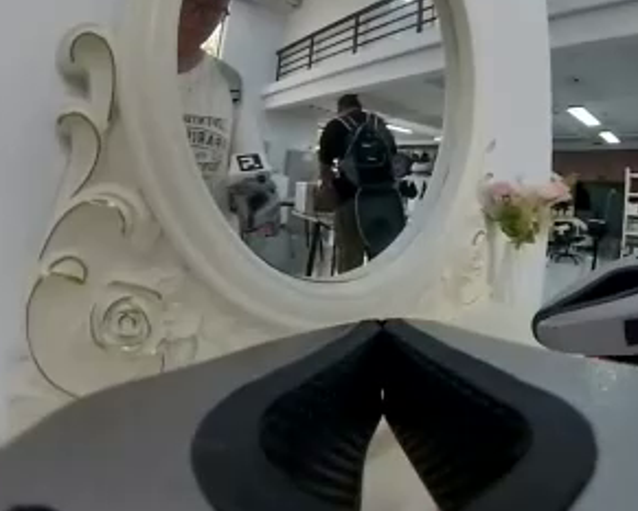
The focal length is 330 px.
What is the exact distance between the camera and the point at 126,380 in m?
0.298

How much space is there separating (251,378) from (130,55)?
262mm

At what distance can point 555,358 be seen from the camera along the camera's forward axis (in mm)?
75

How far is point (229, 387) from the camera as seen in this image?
0.082m

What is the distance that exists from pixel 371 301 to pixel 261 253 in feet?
0.553

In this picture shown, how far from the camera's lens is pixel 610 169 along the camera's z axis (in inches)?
160.04

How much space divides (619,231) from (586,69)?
3.045 metres

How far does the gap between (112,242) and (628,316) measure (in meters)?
0.374

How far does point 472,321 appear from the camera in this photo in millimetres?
605

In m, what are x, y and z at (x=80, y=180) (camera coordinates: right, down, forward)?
(-0.193, -0.048, 0.240)

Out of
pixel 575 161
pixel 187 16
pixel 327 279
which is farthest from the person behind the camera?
pixel 575 161

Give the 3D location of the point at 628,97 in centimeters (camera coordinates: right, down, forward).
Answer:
(379.8, -171.2, 267.9)

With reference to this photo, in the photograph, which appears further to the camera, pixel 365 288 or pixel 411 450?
pixel 365 288

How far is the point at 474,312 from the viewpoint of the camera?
23.89 inches

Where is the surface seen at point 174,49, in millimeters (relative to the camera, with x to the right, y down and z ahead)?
(-128, -163, 235)

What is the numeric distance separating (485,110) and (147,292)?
0.578 meters

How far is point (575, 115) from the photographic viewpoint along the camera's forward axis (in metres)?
3.487

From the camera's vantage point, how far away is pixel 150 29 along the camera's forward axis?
218 mm

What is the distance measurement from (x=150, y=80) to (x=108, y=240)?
0.134 meters

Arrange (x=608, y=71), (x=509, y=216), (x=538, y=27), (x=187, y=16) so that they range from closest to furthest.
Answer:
(x=187, y=16)
(x=509, y=216)
(x=538, y=27)
(x=608, y=71)

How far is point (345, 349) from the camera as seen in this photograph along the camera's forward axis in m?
0.098

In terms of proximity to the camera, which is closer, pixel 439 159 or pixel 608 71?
pixel 439 159

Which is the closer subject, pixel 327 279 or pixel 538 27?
pixel 327 279
